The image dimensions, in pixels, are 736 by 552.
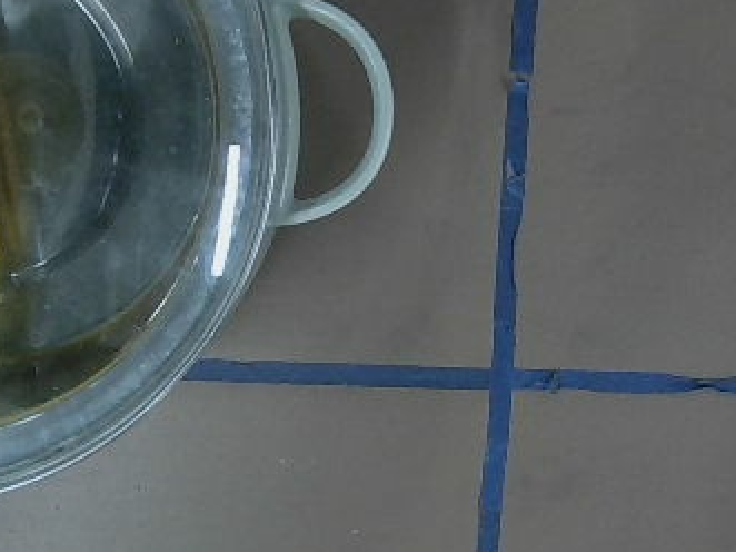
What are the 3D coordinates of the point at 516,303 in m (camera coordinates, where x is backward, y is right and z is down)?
(-0.451, 0.065, 0.012)

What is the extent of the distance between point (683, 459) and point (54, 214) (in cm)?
29.3

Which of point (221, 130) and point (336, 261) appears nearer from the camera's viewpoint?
point (221, 130)

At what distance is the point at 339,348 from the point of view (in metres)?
0.45

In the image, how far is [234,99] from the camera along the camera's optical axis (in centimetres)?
30.9

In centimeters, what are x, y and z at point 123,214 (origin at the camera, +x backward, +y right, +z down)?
(-39.1, -9.3, -2.3)

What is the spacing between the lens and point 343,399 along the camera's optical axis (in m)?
0.45

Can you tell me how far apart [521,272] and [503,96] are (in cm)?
7.6

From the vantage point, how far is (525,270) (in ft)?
1.47

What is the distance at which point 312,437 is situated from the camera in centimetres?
45.5

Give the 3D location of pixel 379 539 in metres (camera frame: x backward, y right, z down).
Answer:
(-0.464, 0.005, 0.119)

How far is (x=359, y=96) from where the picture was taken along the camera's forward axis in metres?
0.43

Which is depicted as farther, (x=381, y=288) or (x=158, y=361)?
(x=381, y=288)

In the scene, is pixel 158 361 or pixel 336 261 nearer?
pixel 158 361

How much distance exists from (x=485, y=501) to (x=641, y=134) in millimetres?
176

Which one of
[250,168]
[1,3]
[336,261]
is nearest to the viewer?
[250,168]

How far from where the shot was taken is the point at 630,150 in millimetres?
443

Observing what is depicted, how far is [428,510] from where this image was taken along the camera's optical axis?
464 mm

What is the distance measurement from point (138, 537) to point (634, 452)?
0.23 m

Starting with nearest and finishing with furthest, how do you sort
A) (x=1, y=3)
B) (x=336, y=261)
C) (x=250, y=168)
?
(x=250, y=168)
(x=1, y=3)
(x=336, y=261)

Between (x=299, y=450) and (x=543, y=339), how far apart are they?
11.9 cm

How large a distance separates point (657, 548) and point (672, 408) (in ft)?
0.22

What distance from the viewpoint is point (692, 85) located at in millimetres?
441
